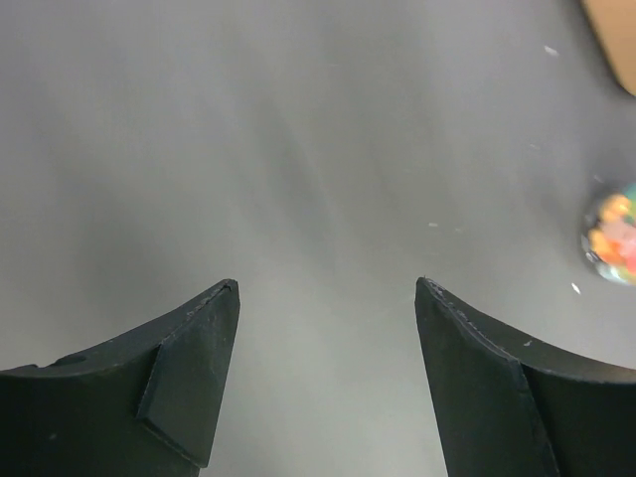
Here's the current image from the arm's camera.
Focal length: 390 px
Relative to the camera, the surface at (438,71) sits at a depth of 26.6cm.
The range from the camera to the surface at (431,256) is 28.2cm.
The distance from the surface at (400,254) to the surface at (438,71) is 13.0cm.
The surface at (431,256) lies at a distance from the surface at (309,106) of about 13.6cm.
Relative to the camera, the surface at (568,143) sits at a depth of 29.8cm.
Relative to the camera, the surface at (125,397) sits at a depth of 6.8cm.
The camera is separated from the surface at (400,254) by 27.6cm.
